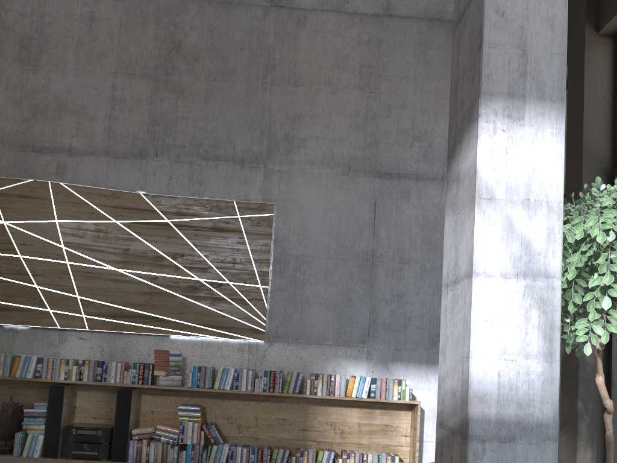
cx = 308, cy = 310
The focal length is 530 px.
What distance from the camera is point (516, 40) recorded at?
2.47 meters

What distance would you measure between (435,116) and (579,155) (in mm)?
1782

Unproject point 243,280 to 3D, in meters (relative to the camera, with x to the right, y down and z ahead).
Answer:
(-0.71, -0.34, 5.72)

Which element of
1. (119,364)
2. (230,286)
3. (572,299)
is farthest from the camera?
(230,286)

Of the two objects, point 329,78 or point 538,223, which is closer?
point 538,223

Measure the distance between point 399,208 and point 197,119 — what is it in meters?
2.46

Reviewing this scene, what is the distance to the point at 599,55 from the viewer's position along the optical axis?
4779 millimetres

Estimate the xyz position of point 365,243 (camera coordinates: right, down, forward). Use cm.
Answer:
(63, -75, 583)

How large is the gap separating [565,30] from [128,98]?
15.7ft

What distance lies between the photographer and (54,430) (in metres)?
5.28

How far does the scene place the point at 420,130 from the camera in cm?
596

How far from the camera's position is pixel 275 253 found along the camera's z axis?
5.79 meters

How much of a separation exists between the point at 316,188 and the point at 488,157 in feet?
11.7

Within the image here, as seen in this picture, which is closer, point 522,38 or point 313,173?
point 522,38

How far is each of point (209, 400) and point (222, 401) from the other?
135mm

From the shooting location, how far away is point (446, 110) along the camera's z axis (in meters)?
5.99

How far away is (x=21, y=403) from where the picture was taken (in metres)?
5.55

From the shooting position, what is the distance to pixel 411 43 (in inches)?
238

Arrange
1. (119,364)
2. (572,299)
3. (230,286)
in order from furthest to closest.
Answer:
(230,286), (119,364), (572,299)

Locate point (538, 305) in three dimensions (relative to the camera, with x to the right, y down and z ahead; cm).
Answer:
(103, -3, 237)

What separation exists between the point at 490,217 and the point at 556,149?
17.8 inches

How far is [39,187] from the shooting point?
18.0 ft

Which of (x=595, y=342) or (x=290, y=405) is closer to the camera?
(x=595, y=342)
